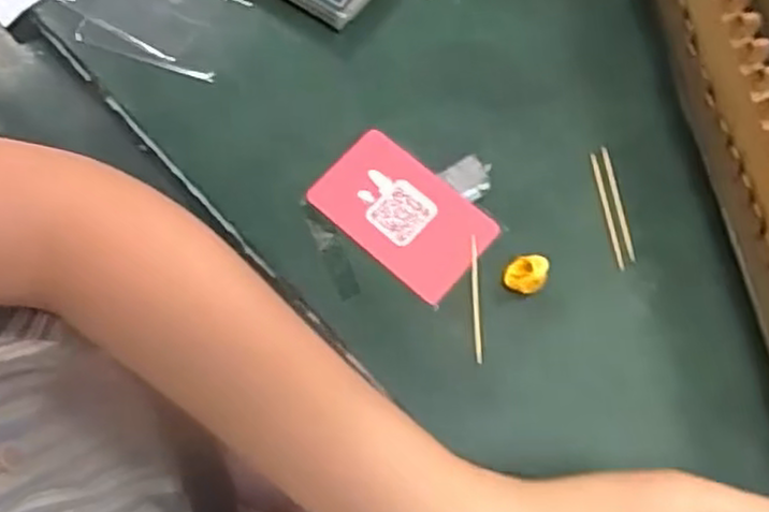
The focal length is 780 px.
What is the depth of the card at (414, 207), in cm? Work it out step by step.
Edges: (337, 160), (468, 271)
Physical span ≈ 8.7 cm
Apparent span = √((468 - 337)² + (271 - 160)²) = 172 px
Depth = focal length × physical span / apparent span = 780 × 8.7 / 172 = 39.5 cm
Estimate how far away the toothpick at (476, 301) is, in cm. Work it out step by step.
Edges: (472, 238), (478, 365)
Physical span ≈ 6.1 cm
Apparent span = √((478 - 472)² + (365 - 238)²) = 127 px
Depth = focal length × physical span / apparent span = 780 × 6.1 / 127 = 37.5 cm
